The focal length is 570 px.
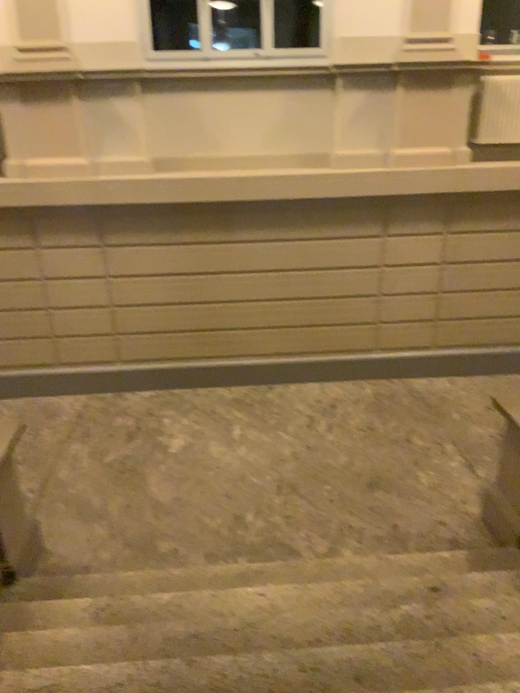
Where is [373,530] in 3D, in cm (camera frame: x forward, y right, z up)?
(405, 81, -136)

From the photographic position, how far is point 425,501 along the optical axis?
14.4 ft

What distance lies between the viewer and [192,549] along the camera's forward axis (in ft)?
12.8

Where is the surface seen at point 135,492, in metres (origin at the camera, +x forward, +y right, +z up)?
(4.56, -0.98, -1.22)

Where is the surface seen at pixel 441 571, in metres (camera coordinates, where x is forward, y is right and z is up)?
(3.48, 1.11, -1.41)

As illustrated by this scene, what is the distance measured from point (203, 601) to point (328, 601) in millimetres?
698

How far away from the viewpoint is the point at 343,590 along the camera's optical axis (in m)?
3.22

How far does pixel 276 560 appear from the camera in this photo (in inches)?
146

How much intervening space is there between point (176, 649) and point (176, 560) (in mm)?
1078

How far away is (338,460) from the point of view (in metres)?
4.92

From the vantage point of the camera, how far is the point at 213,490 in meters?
4.57

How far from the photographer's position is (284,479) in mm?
4695

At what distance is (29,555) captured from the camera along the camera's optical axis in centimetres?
365

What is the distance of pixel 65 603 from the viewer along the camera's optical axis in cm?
319
